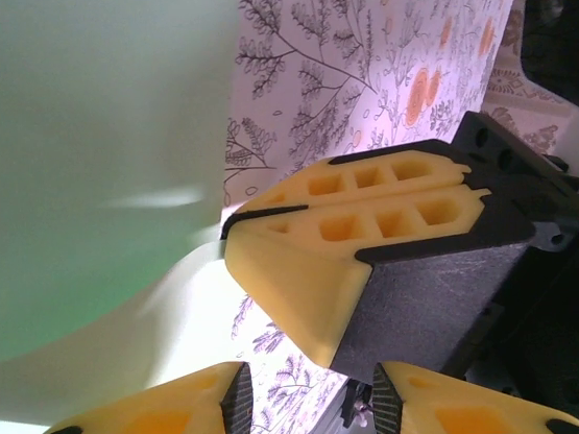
nearer item, the point at (246, 15) vs the point at (29, 89): the point at (29, 89)
nearer item, the point at (484, 374) vs the point at (485, 291): the point at (485, 291)
nearer item, the point at (269, 79) vs the point at (222, 315): the point at (269, 79)
